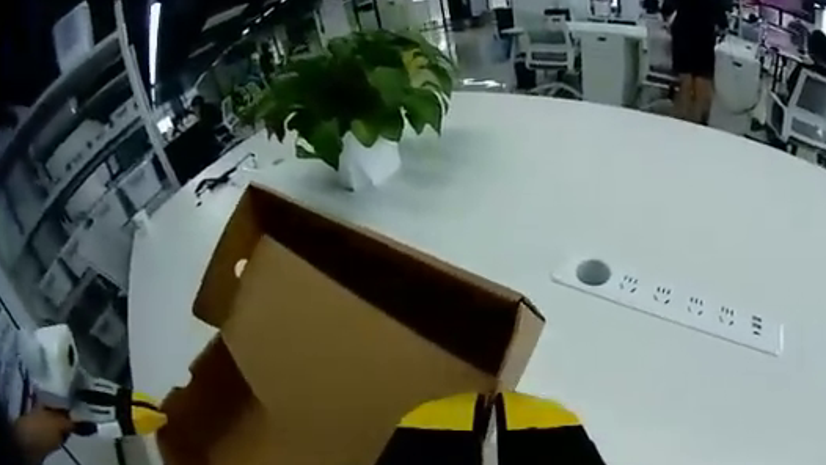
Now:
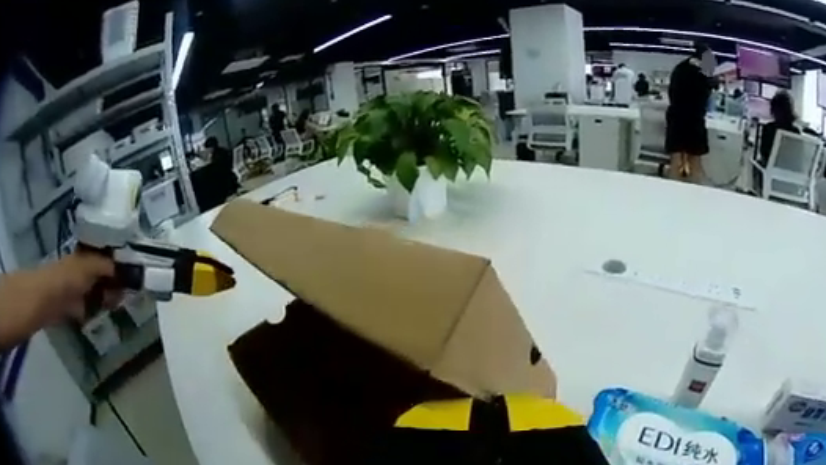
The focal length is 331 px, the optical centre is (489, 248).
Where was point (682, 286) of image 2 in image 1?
[683, 310]
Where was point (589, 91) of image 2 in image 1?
[593, 7]
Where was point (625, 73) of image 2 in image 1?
out of view
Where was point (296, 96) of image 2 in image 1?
[286, 35]
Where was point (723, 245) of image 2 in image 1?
[745, 233]
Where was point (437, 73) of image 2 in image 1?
out of view
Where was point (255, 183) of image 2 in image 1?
[247, 130]
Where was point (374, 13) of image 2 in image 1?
out of view
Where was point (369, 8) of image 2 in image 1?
out of view
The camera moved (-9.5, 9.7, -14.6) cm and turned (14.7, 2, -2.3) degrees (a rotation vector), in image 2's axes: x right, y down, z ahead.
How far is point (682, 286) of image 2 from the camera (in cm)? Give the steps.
Match in image 1: (683, 310)
Lens distortion: too large to triangulate
Depth by eye ≈ 44.1 cm
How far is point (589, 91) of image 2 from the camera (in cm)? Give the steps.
Match in image 1: (593, 7)
Lens distortion: too large to triangulate
Depth by eye ≈ 507.2 cm
